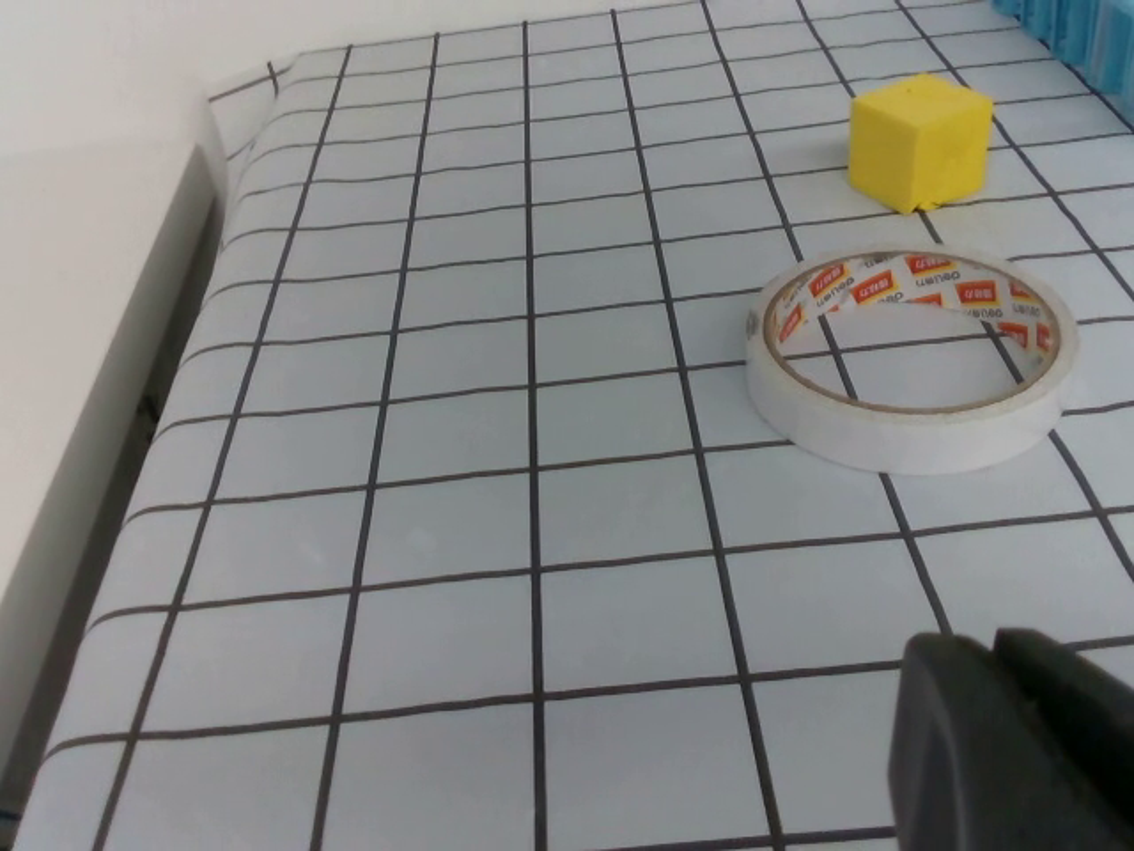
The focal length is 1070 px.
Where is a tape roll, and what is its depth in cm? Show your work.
Pixel: (879, 438)
Opposite edges: (748, 359), (1076, 359)
Size in pixels = 1076 - 748 = 328 px
True size ≈ 9.4 cm
Depth = focal length · true size / size in pixels = 1070 · 9.4 / 328 = 30.7 cm
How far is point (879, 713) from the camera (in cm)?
25.4
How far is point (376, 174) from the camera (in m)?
0.509
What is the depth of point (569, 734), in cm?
25.8
